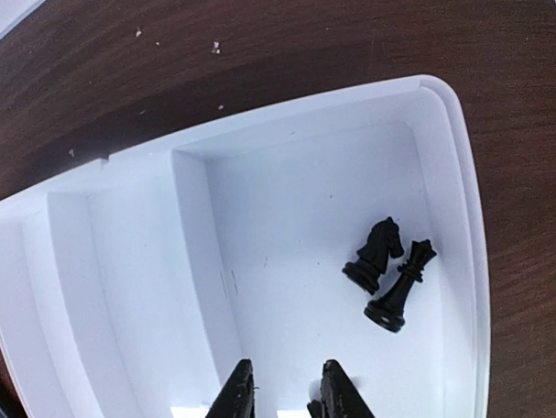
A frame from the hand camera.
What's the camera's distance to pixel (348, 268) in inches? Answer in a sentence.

The depth is 4.8 in.

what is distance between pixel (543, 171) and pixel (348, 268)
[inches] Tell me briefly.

About 4.6 in apart.

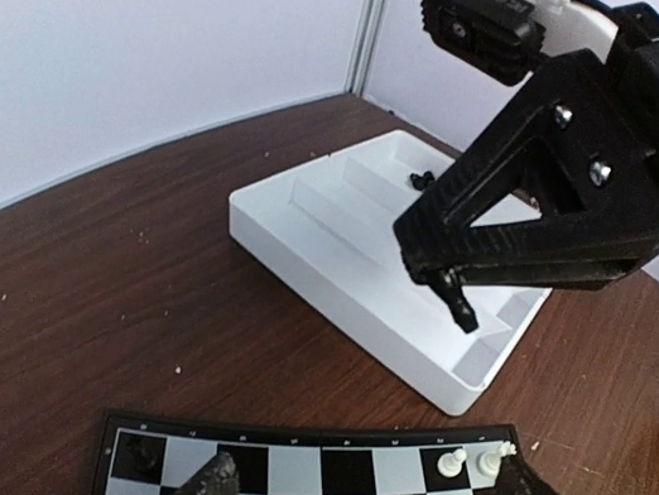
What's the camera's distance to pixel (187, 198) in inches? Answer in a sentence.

The depth is 16.9 in.

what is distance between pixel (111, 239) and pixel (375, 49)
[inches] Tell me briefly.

About 22.8 in apart.

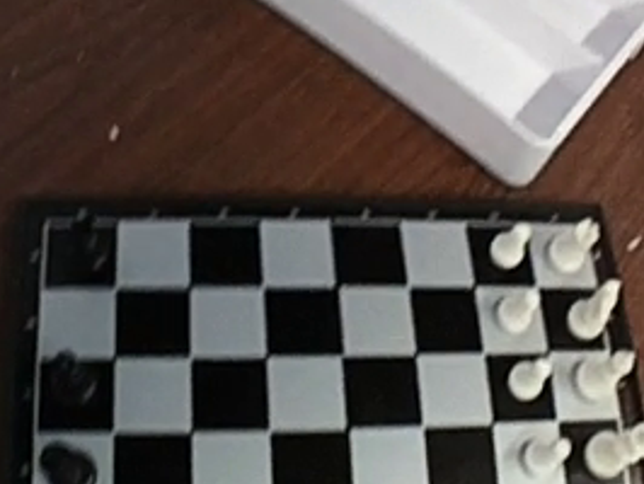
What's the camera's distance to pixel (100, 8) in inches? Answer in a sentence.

The depth is 16.7 in.

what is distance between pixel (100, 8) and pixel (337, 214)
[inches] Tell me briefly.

About 7.1 in apart.

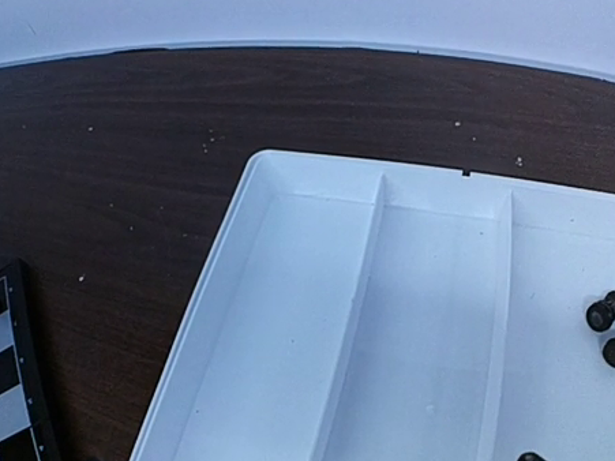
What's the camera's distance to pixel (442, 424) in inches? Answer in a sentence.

The depth is 8.6 in.

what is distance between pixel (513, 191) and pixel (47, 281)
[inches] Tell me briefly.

About 13.1 in apart.

